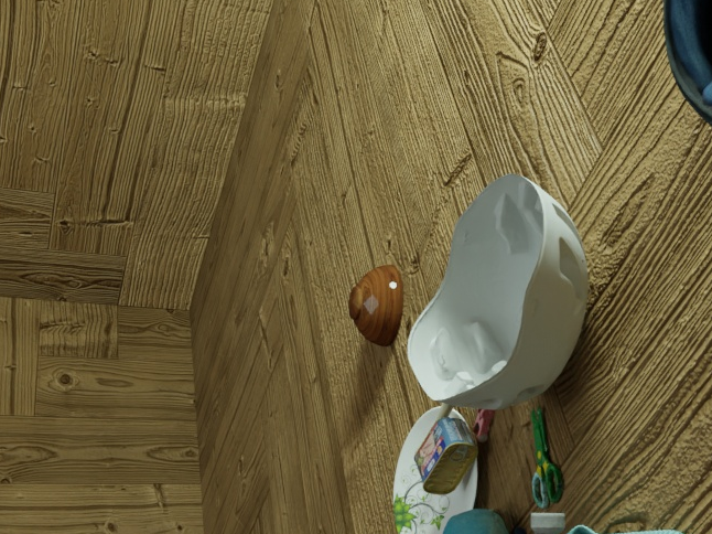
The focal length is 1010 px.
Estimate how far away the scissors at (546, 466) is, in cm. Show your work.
Edge pixels: (541, 408), (542, 509)
Real size across the line of sight ≈ 12.7 cm
Apparent size = √((542 - 541)² + (509 - 408)²) = 101 px
Distance = focal length · real size / apparent size = 1010 · 12.7 / 101 = 127.0 cm
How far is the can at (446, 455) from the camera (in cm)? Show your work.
Edge pixels: (467, 423), (424, 489)
Real size across the line of sight ≈ 11.1 cm
Apparent size = √((467 - 424)² + (489 - 423)²) = 79 px
Distance = focal length · real size / apparent size = 1010 · 11.1 / 79 = 141.9 cm
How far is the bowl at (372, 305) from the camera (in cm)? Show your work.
Edge pixels: (383, 265), (383, 347)
Real size across the line of sight ≈ 14.7 cm
Apparent size = 347 - 265 = 82 px
Distance = focal length · real size / apparent size = 1010 · 14.7 / 82 = 181.1 cm
